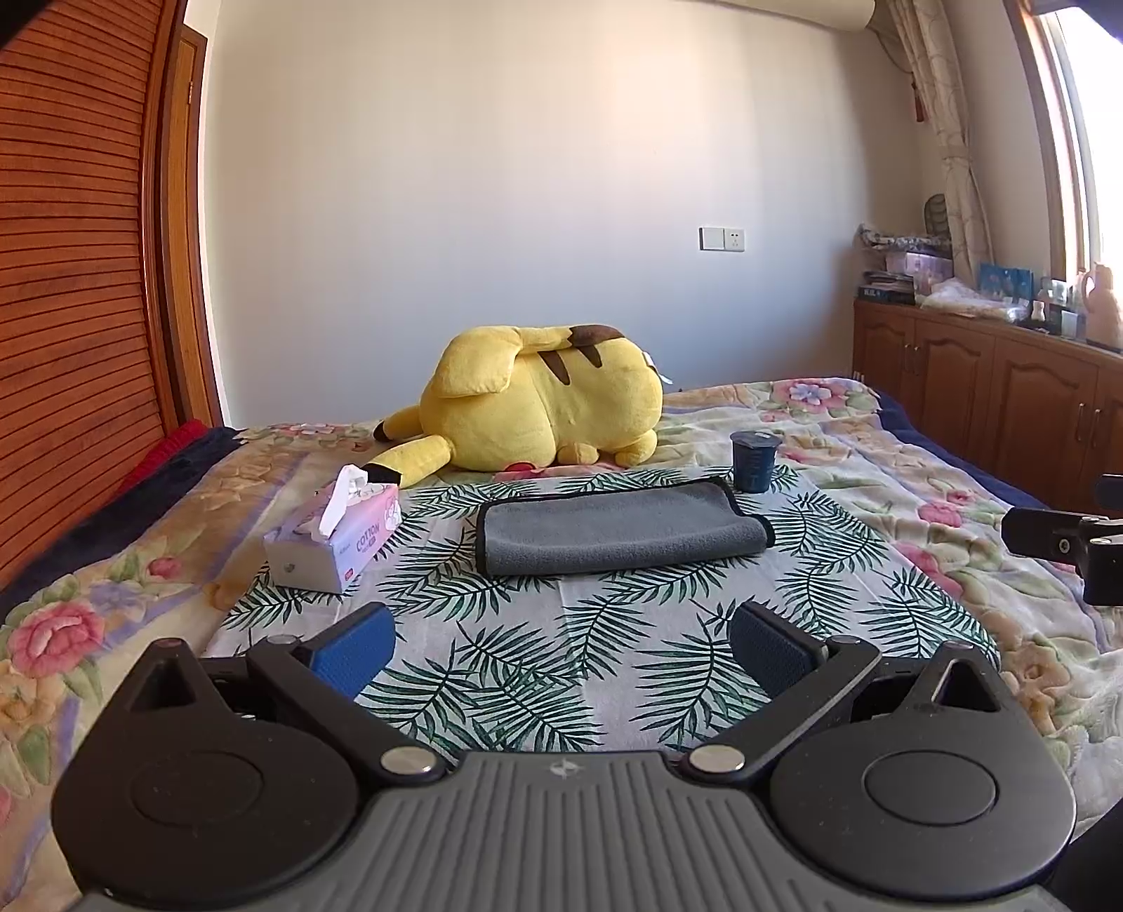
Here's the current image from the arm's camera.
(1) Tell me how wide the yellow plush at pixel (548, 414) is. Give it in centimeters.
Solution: 20.7
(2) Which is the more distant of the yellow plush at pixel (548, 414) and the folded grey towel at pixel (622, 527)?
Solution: yellow plush
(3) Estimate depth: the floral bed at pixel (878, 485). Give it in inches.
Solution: 26.4
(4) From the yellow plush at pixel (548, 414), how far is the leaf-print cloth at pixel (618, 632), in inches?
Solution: 17.7
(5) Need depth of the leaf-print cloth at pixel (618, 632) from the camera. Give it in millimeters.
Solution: 393
